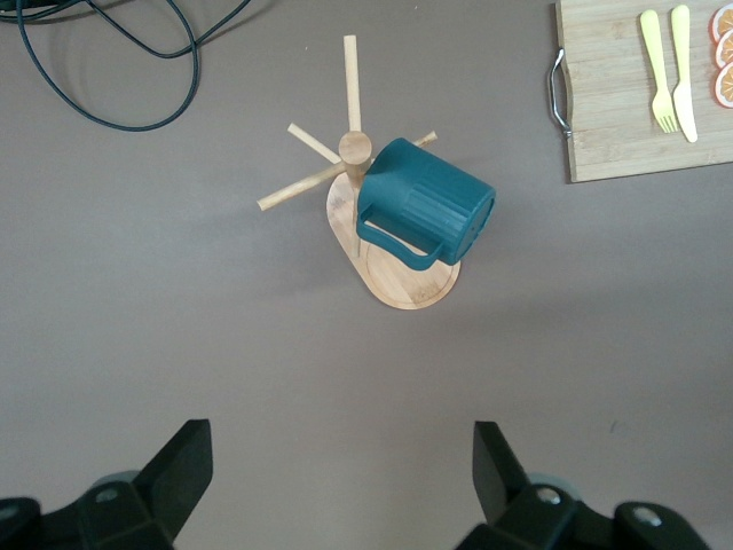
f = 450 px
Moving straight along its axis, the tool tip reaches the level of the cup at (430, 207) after 204 millimetres.
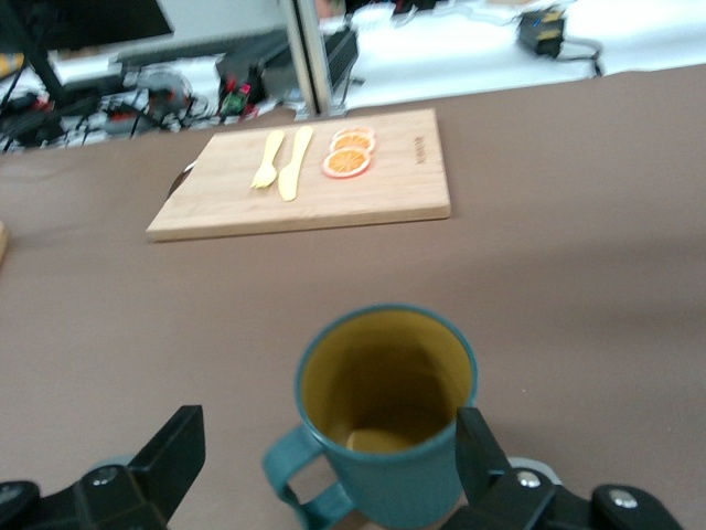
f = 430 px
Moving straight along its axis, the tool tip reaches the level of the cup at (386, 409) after 105 millimetres.
